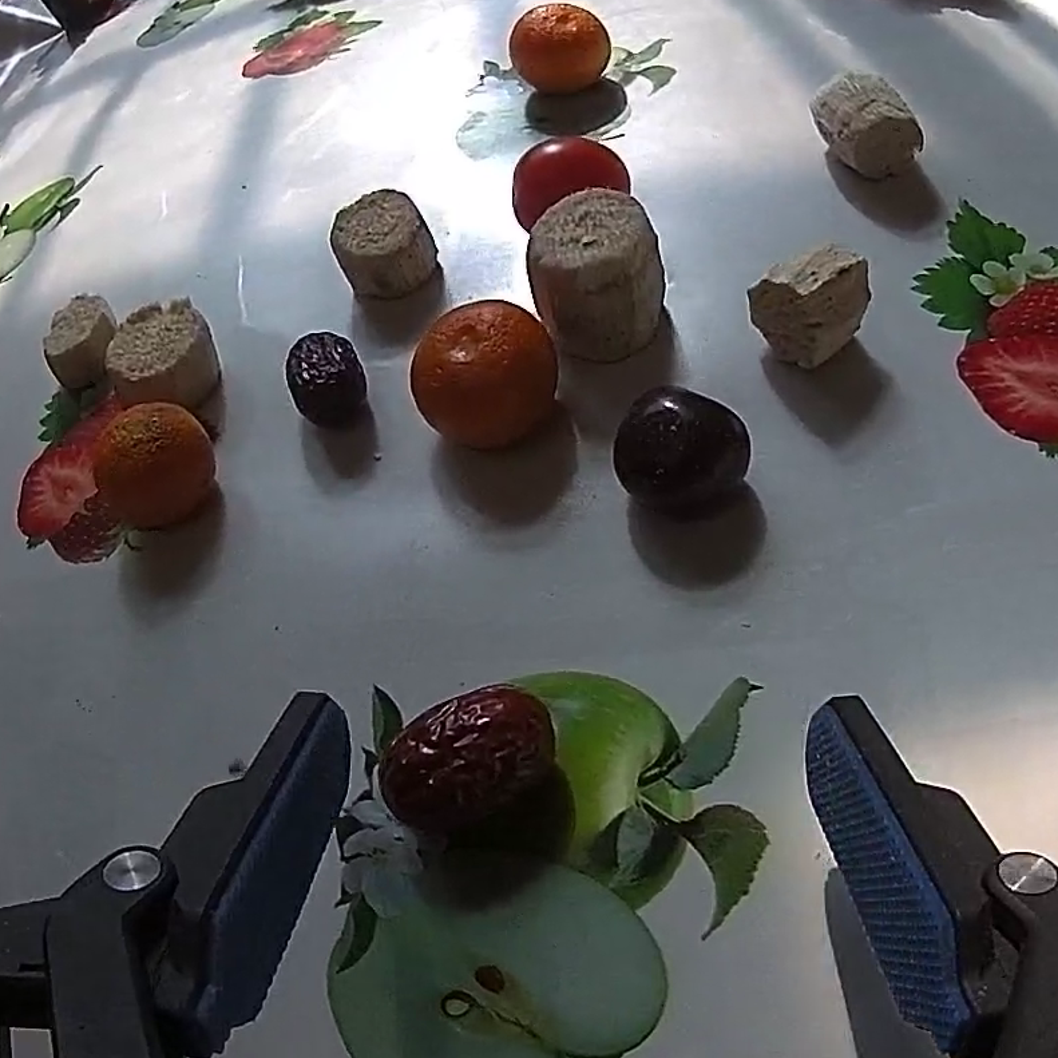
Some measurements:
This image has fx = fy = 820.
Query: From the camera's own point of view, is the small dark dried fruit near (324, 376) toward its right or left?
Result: left
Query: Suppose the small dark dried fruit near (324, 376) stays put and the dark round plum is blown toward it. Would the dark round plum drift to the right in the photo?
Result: no
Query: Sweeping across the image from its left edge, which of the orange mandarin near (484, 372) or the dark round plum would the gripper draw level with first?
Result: the orange mandarin
